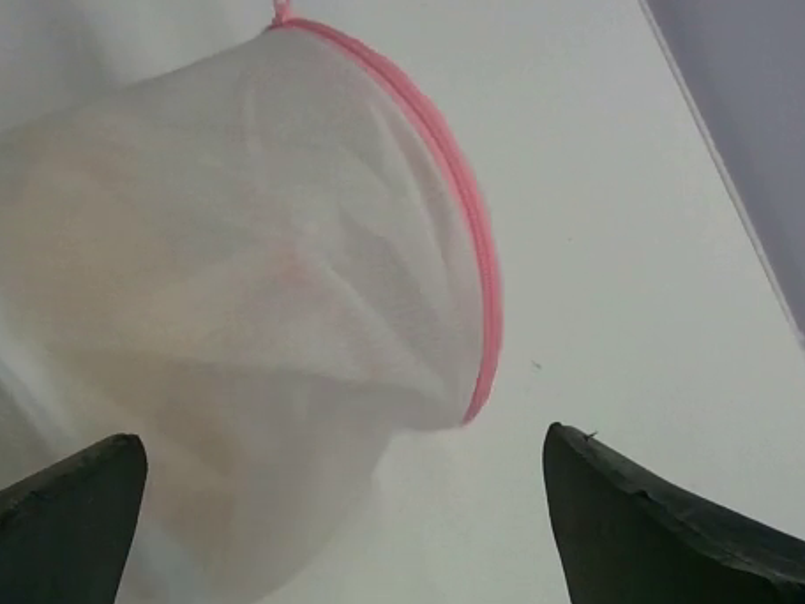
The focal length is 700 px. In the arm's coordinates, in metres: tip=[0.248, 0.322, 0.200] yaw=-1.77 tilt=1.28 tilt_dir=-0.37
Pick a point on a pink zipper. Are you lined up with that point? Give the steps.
Pink zipper: at (475, 207)
Where the gripper would land if lowered straight down: (162, 532)
Error right in the image ≈ 0.165 m
Error up in the image ≈ 0.197 m
Image right, in the arm's axes = (cos(yaw), sin(yaw)) = (cos(-1.77), sin(-1.77)) = (-0.198, -0.980)
Image up, in the arm's axes = (-sin(yaw), cos(yaw)) = (0.980, -0.198)
Move = error right * image right + error up * image up = 0.165 * (-0.198, -0.980) + 0.197 * (0.980, -0.198) = (0.160, -0.201) m
New position = tip + move = (0.248, 0.322) + (0.160, -0.201) = (0.408, 0.121) m
Length of the move = sqrt(0.160^2 + (-0.201)^2) = 0.257 m
Lined up (within 0.02 m)? 0.257 >= 0.02, so no
